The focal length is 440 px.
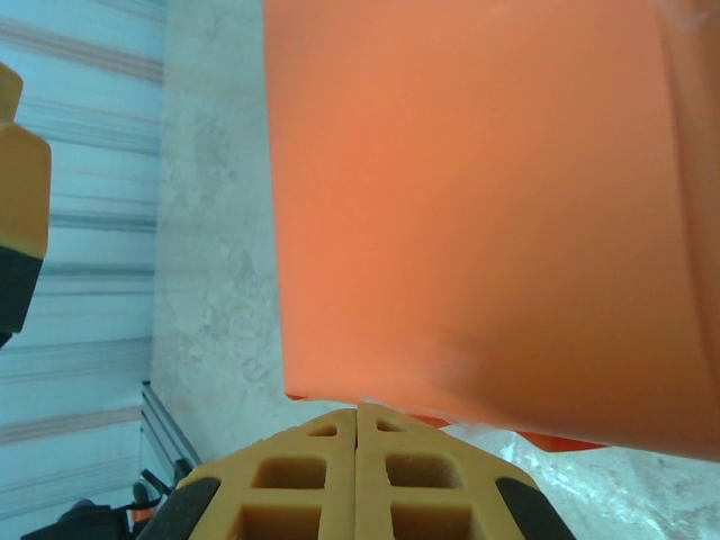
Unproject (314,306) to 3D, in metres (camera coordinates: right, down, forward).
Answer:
(-0.015, 0.014, 0.156)

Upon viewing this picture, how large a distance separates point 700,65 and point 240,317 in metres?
0.36

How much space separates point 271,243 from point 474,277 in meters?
0.26

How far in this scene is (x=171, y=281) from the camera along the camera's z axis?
56.7cm

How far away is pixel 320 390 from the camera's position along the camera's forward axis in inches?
6.14

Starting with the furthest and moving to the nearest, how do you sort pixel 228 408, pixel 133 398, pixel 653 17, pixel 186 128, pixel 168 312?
pixel 133 398 > pixel 168 312 > pixel 186 128 > pixel 228 408 > pixel 653 17

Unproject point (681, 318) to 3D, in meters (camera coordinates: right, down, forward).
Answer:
(0.055, 0.009, 0.075)

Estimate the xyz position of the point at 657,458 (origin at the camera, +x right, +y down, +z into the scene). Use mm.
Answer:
(93, 59, 136)

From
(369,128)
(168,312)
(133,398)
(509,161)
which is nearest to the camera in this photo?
(509,161)

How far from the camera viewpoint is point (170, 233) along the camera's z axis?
1.880ft

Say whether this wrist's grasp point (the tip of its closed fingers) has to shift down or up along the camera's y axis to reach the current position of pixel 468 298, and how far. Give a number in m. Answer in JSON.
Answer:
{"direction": "up", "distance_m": 0.026}

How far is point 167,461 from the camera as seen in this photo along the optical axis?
1.877 ft

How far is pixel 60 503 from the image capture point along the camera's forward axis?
0.65 meters

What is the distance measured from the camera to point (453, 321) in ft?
0.36

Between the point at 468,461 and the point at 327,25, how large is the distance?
0.15m

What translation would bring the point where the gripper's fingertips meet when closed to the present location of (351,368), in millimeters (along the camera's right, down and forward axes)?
(-3, -2, 46)

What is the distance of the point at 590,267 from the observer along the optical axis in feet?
0.28

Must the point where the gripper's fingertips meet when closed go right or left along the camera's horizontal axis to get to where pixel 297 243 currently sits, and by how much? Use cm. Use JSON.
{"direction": "left", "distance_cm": 2.3}

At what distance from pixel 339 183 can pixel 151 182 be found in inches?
23.71

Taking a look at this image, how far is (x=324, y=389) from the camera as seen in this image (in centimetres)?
15.4

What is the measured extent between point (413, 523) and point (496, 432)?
0.14 metres

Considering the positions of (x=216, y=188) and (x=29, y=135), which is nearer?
(x=29, y=135)

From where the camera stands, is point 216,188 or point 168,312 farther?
point 168,312

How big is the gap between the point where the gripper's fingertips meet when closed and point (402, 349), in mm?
34

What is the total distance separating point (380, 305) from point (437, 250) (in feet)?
0.08

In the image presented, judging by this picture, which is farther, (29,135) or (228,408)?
(228,408)

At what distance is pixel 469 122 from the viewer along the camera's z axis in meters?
0.11
